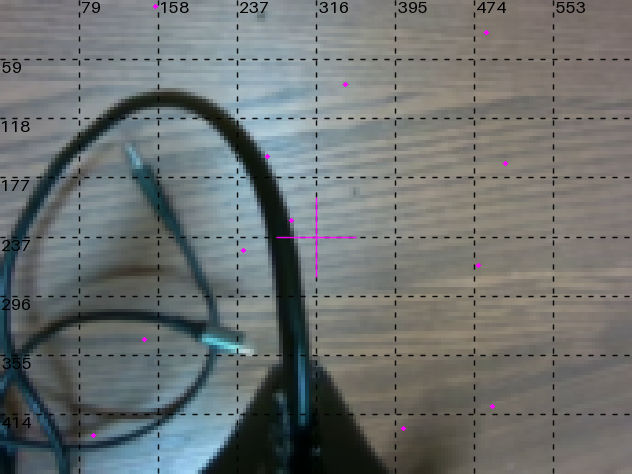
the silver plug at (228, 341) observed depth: 0.243 m.
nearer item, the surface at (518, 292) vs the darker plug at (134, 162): The darker plug at (134, 162).
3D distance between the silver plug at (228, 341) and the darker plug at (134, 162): 0.110 m.
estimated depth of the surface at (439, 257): 0.280 m.
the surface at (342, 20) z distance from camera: 0.249 m.
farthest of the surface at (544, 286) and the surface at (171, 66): The surface at (544, 286).
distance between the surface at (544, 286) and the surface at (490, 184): 0.086 m.
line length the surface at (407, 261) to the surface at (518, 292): 0.090 m.
